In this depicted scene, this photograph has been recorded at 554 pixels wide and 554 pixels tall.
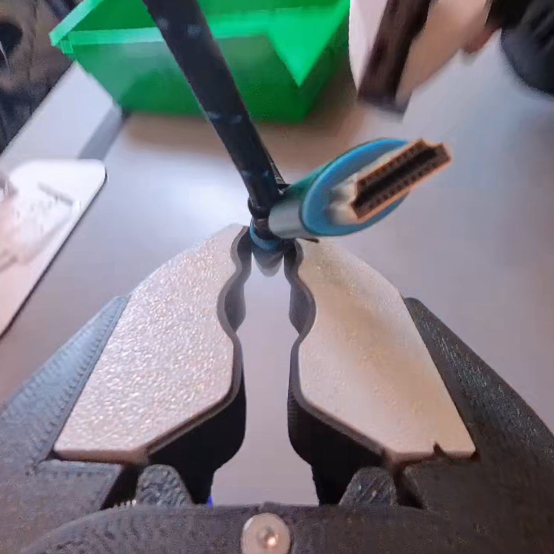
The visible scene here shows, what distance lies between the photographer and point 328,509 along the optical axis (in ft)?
0.179

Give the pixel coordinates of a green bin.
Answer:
(228, 21)

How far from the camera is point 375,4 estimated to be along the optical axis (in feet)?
0.656

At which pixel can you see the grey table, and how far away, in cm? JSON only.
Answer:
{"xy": [521, 273], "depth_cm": 25.2}

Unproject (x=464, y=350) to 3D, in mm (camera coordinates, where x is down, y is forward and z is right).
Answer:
(14, 84, 37)

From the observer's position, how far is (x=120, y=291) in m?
0.347

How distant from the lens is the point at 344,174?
0.075 m

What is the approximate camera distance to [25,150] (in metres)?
0.532

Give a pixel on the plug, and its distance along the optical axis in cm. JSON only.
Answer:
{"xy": [363, 187], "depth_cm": 7.3}

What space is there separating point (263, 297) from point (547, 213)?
0.193 metres

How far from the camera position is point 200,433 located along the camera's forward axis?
0.226 ft

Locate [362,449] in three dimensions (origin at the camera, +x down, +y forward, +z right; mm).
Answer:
(27, 66, 13)

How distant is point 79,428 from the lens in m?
0.067

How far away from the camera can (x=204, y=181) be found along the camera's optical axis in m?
0.386
